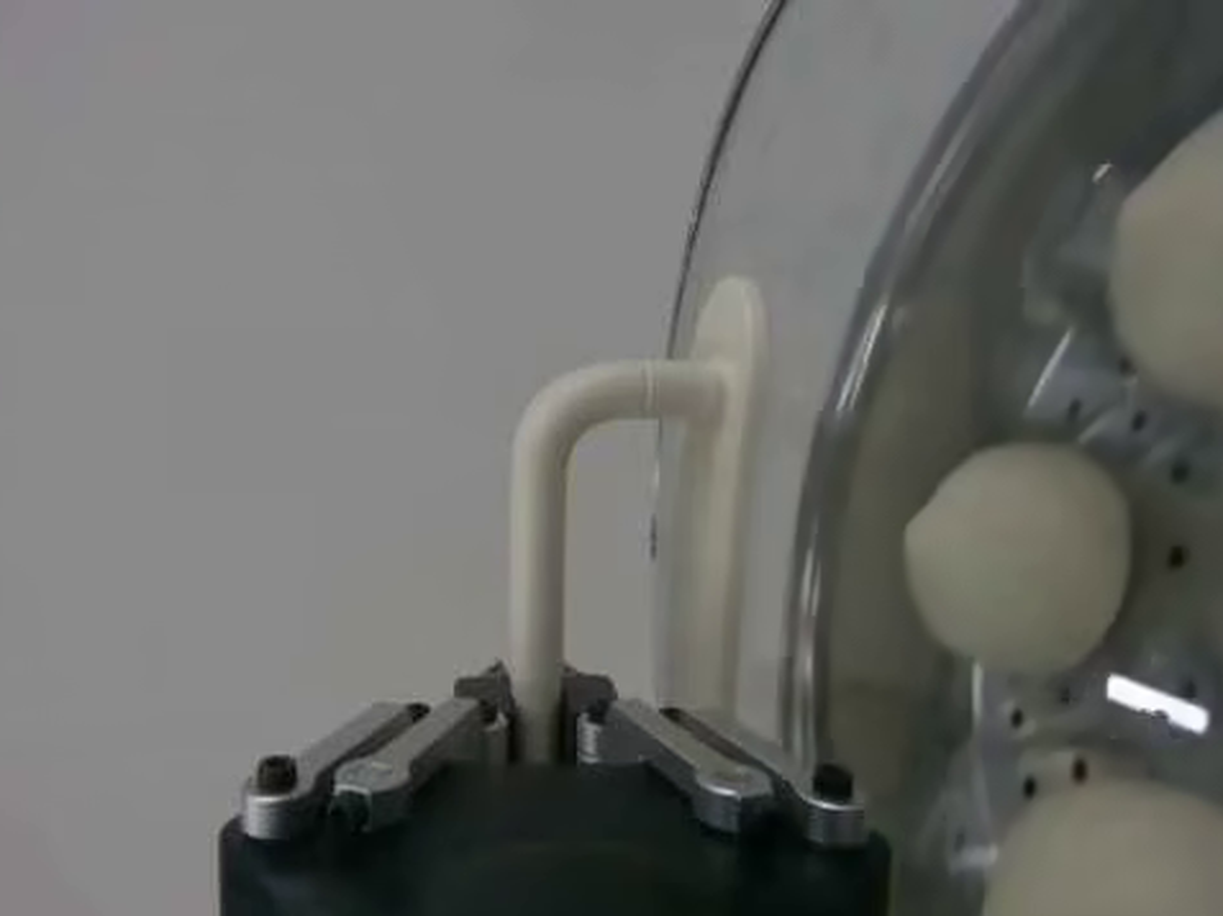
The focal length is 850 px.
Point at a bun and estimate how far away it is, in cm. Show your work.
Position in the image: (1019, 555)
Edge pixels: (952, 648), (1096, 465)
Size in the image = √((1096 − 952)² + (648 − 465)²) = 233 px
Physical size ≈ 7.0 cm
Distance = focal length × physical size ÷ size in the image = 850 × 7.0 ÷ 233 = 25.5 cm
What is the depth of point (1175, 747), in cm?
21.8
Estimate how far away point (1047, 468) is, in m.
0.255
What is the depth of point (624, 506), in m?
0.546
